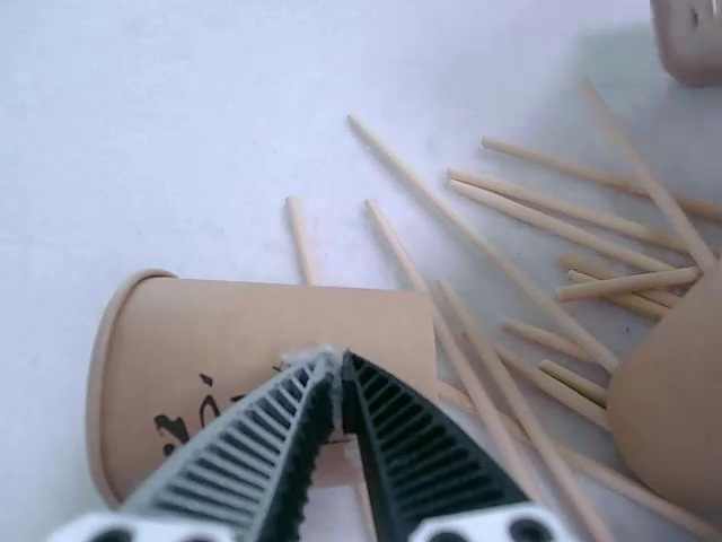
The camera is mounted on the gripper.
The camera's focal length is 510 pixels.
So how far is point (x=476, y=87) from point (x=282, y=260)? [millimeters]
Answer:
107mm
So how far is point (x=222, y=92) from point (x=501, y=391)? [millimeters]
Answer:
170mm
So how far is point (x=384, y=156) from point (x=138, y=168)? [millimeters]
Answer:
104mm
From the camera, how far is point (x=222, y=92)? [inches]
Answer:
9.0in
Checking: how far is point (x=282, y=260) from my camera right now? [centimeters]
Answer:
19.2cm
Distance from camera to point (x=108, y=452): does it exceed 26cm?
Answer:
No
